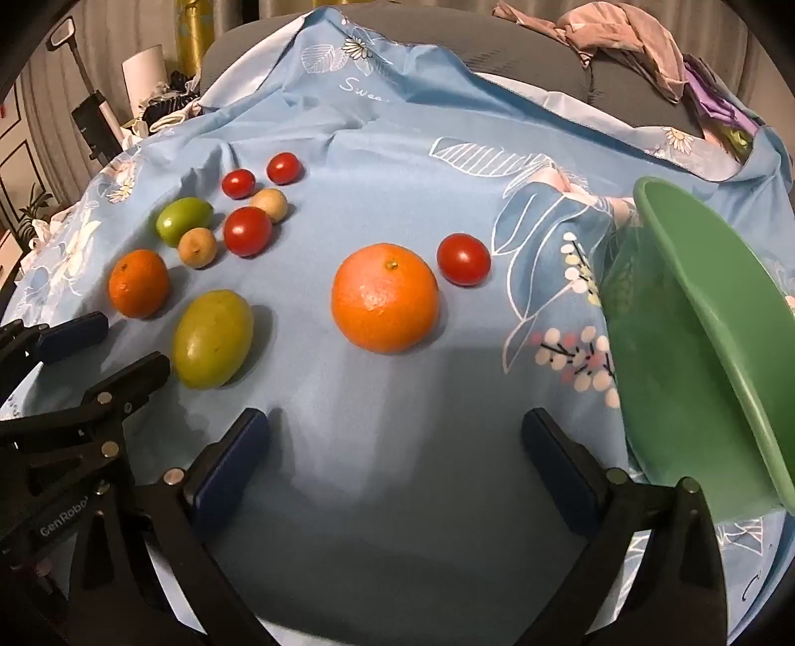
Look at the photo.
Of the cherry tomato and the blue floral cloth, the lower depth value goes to the blue floral cloth.
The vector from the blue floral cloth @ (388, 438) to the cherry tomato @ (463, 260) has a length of 9.1 cm.
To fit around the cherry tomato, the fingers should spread 2.7 cm.
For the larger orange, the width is 4.3 cm.
